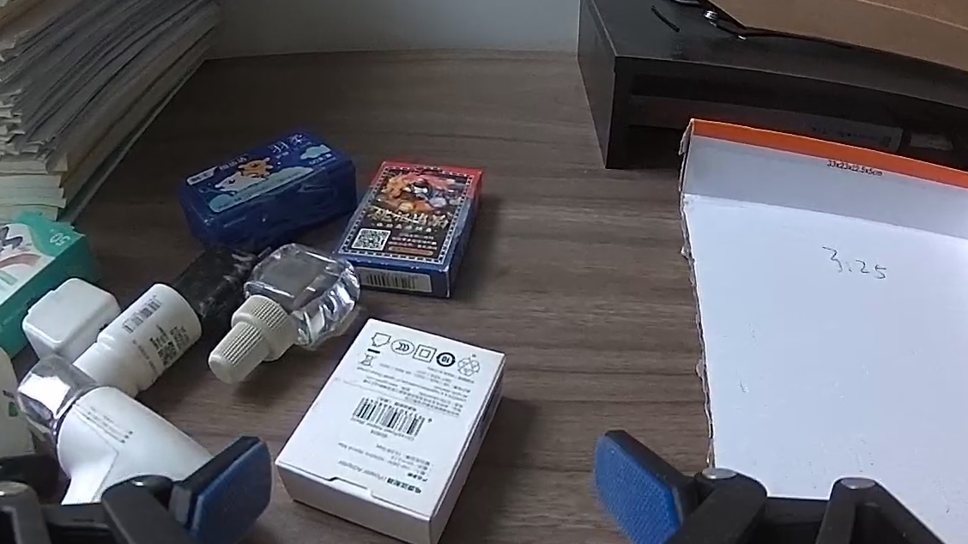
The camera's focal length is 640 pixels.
Operator: I'm curious how wide the white box @ (383, 450) is.
[A] 13.5cm
[B] 9.1cm
[C] 20.0cm
[D] 6.1cm
Robot: [D] 6.1cm
Operator: Please tell me the depth of the white box @ (383, 450) as seen from the camera.
[A] 21.3cm
[B] 31.2cm
Robot: [A] 21.3cm
